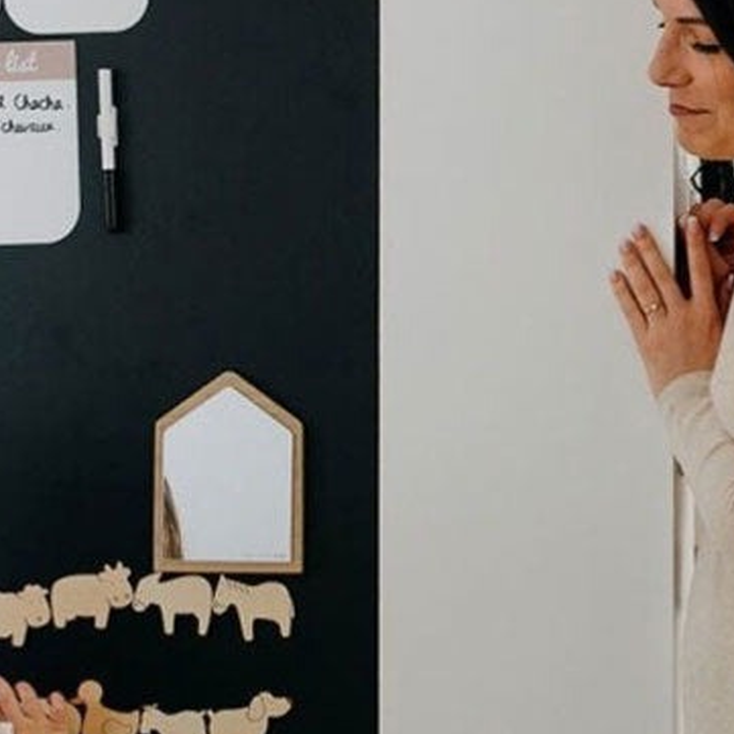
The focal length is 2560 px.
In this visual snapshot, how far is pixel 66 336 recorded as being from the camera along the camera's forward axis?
2.31m

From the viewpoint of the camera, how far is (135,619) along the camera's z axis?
2328 mm

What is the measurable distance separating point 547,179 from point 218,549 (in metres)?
0.45

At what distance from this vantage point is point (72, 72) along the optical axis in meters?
2.29

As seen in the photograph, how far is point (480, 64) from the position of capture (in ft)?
7.50

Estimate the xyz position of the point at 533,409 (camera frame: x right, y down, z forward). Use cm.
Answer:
(15, 4, 230)

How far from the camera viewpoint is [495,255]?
7.53 ft

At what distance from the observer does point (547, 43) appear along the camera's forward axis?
2.28 m

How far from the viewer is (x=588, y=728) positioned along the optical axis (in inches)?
91.1

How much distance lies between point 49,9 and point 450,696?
2.35 feet

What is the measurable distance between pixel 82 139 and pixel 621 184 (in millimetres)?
487

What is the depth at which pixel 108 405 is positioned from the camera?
2.32m

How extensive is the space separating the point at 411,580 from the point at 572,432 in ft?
0.65

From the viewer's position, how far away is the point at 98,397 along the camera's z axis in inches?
91.2

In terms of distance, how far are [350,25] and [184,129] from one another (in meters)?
0.18

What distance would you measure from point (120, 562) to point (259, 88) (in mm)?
446

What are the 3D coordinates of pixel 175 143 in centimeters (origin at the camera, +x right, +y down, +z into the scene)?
(-17, -20, 230)

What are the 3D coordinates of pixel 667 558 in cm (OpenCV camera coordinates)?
(27, 17, 231)
